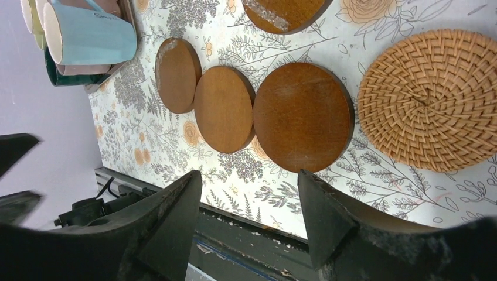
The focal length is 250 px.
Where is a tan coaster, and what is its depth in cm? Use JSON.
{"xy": [178, 69], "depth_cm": 36.2}
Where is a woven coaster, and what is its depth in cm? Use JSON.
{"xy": [426, 102], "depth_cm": 17.8}
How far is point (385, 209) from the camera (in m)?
0.219
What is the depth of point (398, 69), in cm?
18.6
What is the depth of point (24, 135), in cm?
22.5
